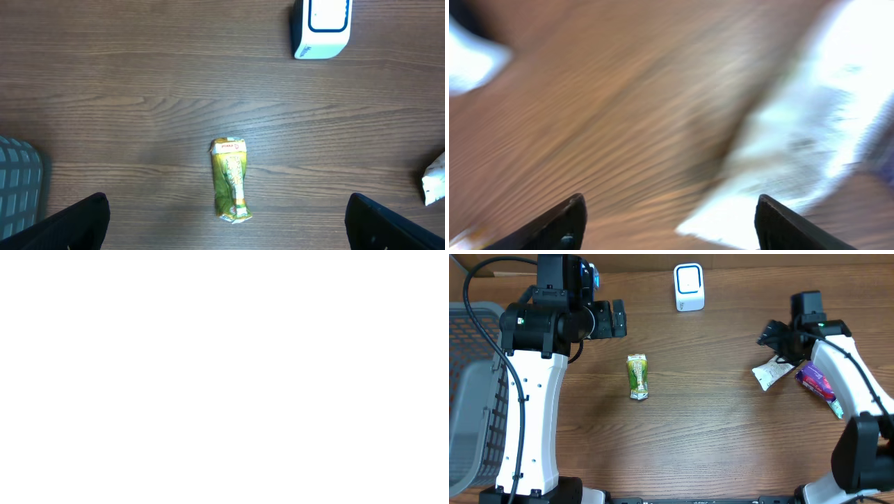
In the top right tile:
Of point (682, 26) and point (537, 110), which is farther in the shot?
point (537, 110)

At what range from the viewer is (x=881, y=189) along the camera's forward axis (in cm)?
16.1

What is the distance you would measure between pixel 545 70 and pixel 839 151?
0.291 m

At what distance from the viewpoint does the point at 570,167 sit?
0.259 metres

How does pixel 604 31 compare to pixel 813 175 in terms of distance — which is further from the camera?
pixel 604 31

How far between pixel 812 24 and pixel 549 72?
0.254m

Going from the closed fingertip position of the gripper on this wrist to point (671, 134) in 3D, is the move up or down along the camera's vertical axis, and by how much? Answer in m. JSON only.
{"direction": "up", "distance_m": 0.025}

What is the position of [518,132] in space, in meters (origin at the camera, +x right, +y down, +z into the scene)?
(-0.190, 0.011, 0.281)

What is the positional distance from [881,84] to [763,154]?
0.299ft

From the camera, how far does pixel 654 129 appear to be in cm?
21.6

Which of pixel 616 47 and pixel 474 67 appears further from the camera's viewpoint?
pixel 474 67

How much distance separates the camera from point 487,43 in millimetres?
244

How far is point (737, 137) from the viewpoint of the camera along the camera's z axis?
0.625 ft

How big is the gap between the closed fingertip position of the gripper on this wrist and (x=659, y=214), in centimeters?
14.3

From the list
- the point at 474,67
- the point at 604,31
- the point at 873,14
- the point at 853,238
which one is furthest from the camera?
the point at 474,67

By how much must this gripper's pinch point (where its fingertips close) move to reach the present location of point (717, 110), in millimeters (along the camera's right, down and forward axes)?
(41, -47, 98)

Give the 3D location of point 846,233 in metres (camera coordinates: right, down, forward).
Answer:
(0.137, 0.085, 0.172)

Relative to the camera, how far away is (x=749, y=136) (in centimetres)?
18.7

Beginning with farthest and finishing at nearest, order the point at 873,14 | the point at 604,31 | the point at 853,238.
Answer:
the point at 604,31 → the point at 853,238 → the point at 873,14

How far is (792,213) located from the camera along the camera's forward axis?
75 mm

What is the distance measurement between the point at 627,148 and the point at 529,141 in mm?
137

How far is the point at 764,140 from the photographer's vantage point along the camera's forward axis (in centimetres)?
18.3

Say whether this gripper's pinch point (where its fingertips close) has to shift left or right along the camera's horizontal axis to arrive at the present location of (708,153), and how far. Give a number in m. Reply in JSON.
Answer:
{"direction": "right", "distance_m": 0.035}

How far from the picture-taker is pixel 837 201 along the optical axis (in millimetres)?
171

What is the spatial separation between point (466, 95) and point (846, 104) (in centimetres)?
43.3

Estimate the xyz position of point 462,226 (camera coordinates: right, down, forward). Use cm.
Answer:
(-32.4, 16.0, 35.1)

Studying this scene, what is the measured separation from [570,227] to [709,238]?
0.544 feet
